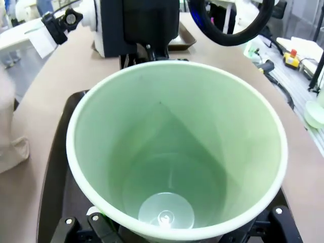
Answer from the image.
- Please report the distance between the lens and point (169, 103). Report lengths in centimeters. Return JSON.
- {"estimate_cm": 13.1}
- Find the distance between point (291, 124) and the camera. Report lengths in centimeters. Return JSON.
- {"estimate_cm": 29.7}
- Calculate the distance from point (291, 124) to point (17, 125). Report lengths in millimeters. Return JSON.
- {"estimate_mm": 532}
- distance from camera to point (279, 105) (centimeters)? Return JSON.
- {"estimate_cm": 33.2}
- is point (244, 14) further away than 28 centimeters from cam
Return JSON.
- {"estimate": true}
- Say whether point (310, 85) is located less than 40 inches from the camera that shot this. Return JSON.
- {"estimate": true}
